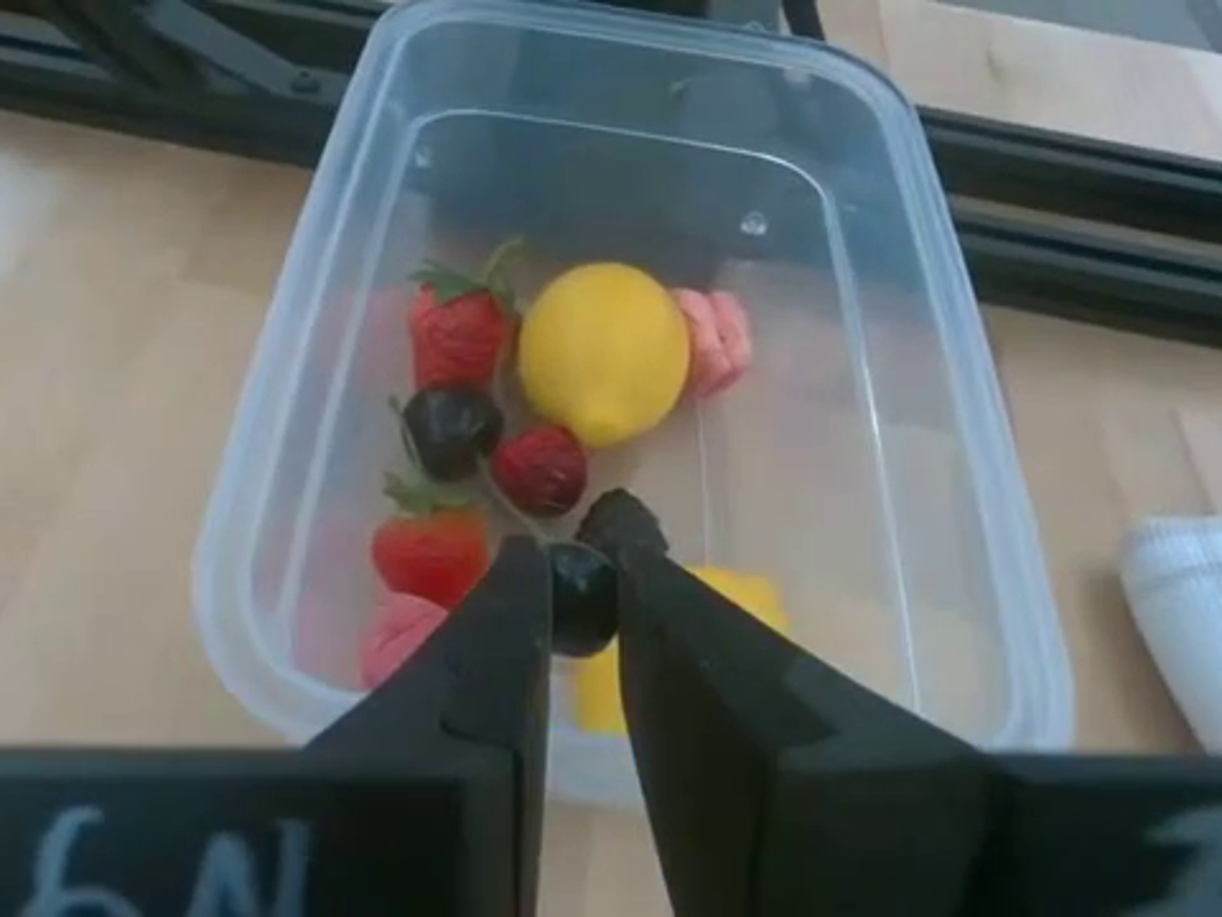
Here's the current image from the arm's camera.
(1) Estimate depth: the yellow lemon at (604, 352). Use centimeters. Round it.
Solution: Roughly 20 cm.
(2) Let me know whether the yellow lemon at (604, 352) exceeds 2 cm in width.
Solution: yep
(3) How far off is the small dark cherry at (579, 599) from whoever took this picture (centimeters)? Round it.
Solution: I'd estimate 10 cm.
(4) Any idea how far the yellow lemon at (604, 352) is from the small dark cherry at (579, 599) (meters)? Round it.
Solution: ~0.11 m
